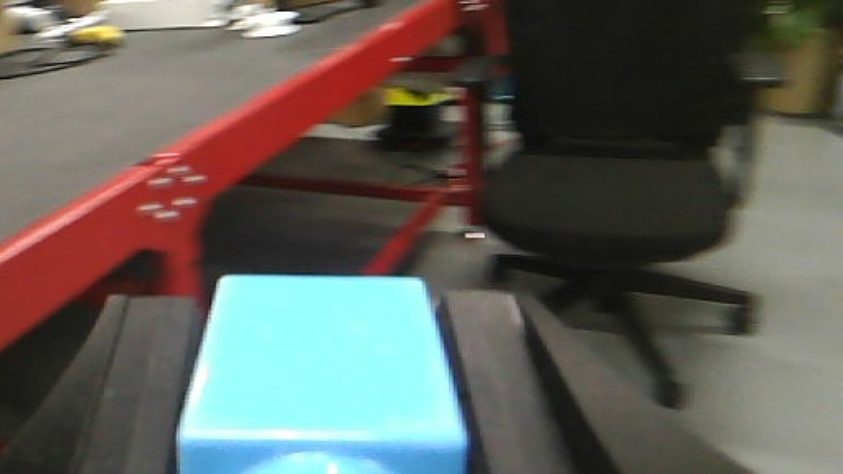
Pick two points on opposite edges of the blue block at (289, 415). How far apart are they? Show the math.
Real span ≈ 2.9 cm
Edges: (182, 415), (461, 415)
Span in the image = 461 − 182 = 279 px
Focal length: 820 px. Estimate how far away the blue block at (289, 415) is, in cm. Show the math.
Depth = focal length × real span ÷ span in the image = 820 × 2.9 ÷ 279 = 8.5 cm
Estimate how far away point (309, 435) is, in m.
0.082
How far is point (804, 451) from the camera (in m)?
1.505
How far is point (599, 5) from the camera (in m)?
1.848
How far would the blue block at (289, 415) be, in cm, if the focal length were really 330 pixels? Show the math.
Depth = focal length × real span ÷ span in the image = 330 × 2.9 ÷ 279 = 3.4 cm
